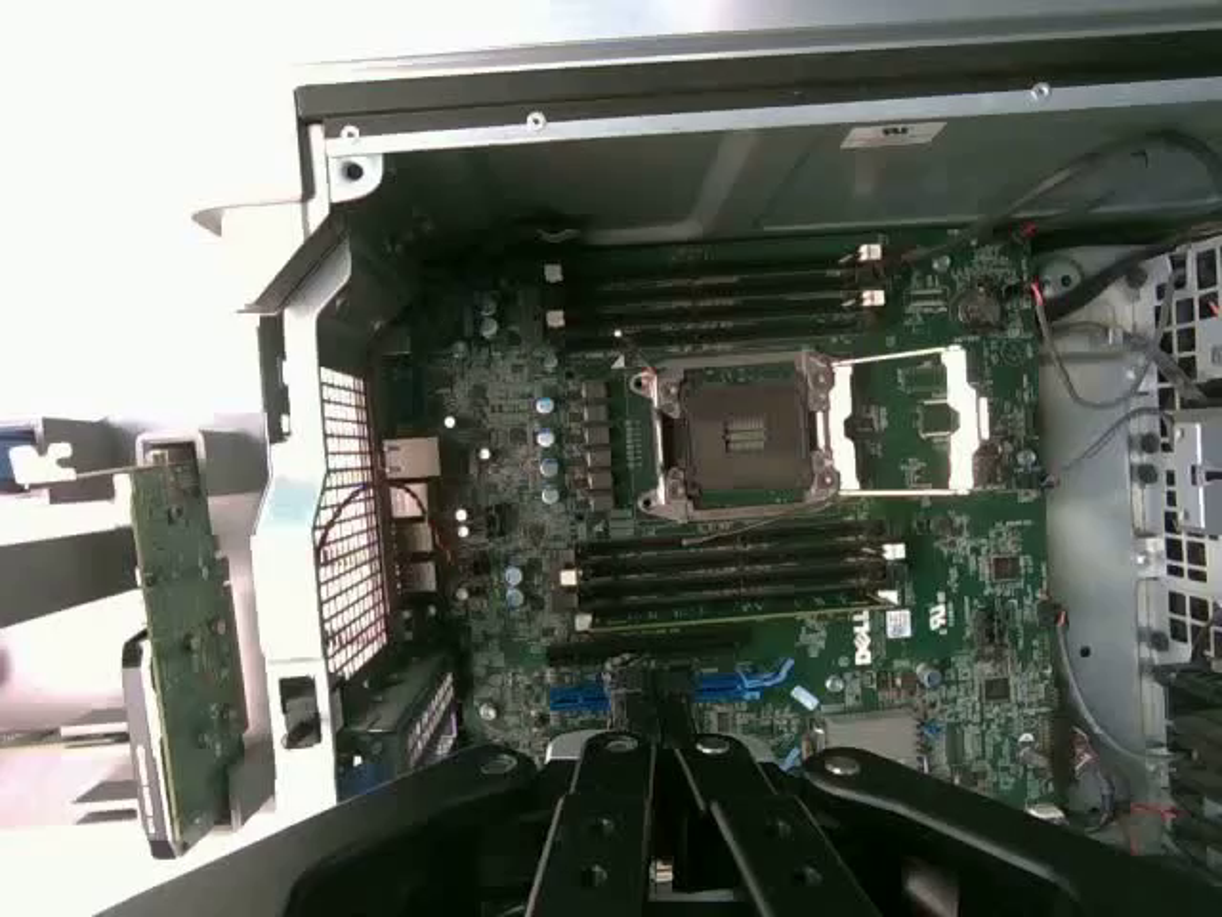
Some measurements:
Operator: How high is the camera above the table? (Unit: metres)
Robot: 0.367 meters.
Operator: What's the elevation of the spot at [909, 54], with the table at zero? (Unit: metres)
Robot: 0.167 meters.
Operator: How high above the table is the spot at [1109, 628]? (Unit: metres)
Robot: 0.000 meters.
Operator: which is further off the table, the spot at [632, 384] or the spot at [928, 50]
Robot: The spot at [928, 50].
